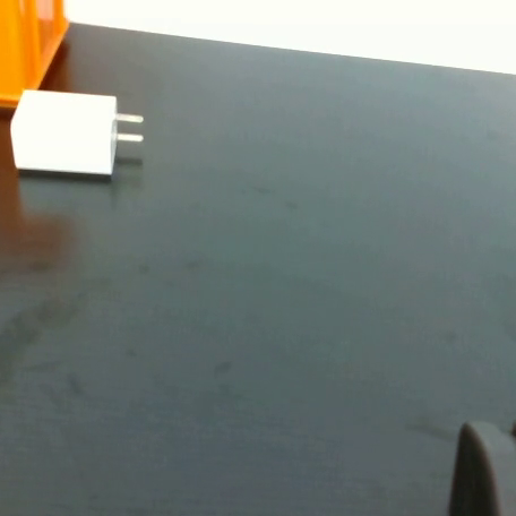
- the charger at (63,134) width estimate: 4.7 centimeters
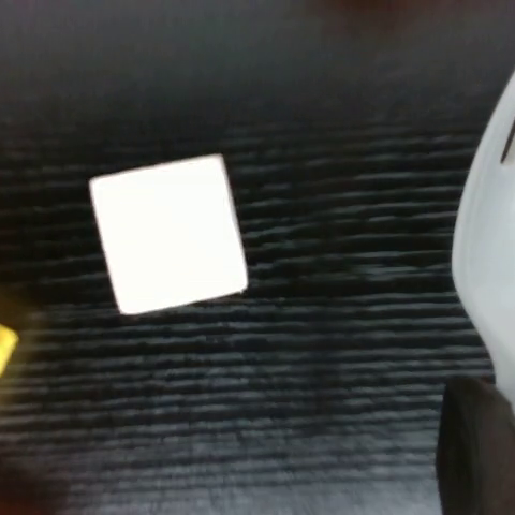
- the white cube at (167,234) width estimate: 3.7 centimeters
